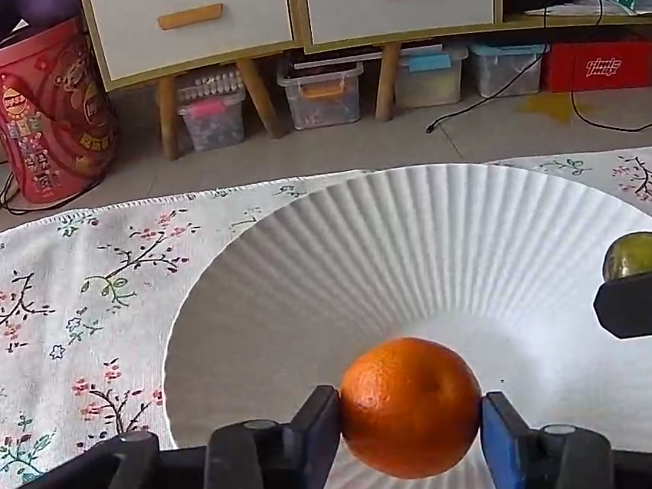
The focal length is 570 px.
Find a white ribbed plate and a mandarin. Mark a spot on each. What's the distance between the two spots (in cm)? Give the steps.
White ribbed plate: at (479, 259), depth ≈ 26.4 cm
Mandarin: at (411, 397), depth ≈ 14.4 cm
Difference in the image plane ≈ 4.9 cm
Depth difference = 26.4 - 14.4 = 12.0 cm
Total distance = sqrt(difference in the image plane^2 + depth difference^2) = sqrt(4.9^2 + 12.0^2) = 13.0 cm
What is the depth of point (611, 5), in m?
1.10
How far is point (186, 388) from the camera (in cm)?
18.4
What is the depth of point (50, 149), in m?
0.97
